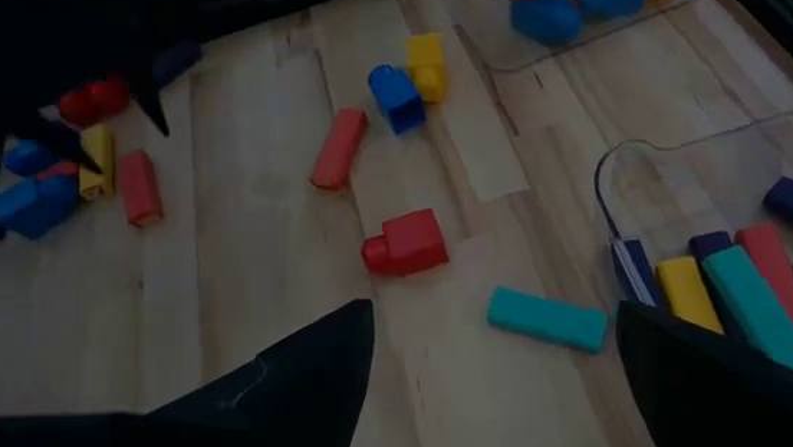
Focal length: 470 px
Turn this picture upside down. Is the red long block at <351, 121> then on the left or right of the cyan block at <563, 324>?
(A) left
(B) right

B

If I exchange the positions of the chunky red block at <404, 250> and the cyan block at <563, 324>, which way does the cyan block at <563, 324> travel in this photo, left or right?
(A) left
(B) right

A

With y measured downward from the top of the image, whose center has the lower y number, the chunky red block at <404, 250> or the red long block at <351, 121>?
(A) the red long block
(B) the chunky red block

A

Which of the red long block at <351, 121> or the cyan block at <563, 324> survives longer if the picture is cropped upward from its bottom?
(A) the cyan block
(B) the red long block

B

